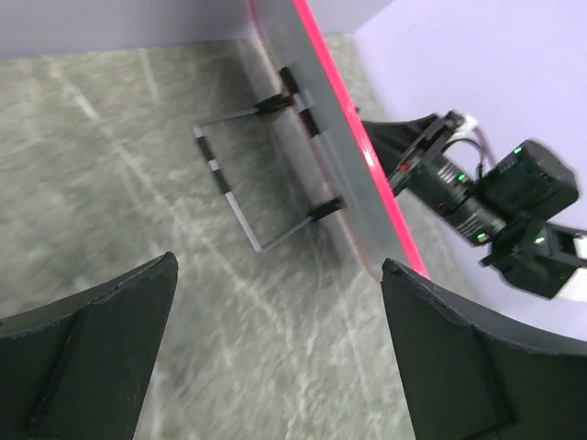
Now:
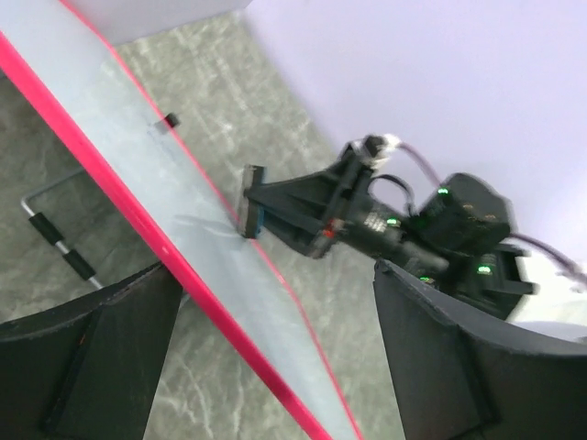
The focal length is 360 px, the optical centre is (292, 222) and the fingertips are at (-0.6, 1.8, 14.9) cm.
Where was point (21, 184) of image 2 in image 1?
[193, 115]
